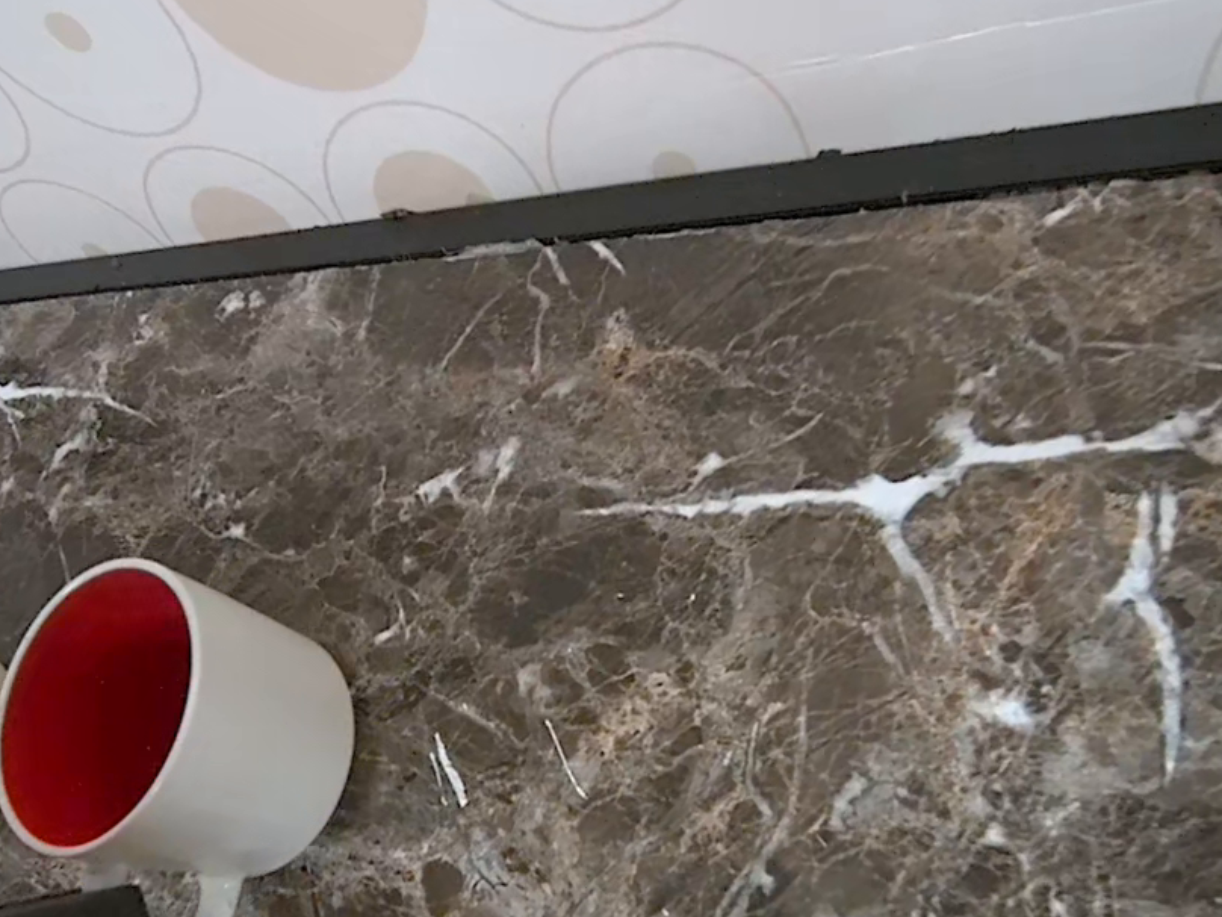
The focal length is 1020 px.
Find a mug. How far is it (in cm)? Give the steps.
Position in the image: (232, 777)
Edges: (25, 638), (285, 864)
Span in the image = sqrt((285 - 25)^2 + (864 - 638)^2) = 344 px
True span: about 10.5 cm
Distance = focal length * true span / span in the image = 1020 * 10.5 / 344 = 31.1 cm
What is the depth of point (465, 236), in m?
0.42
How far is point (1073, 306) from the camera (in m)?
0.29
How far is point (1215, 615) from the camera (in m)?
0.25
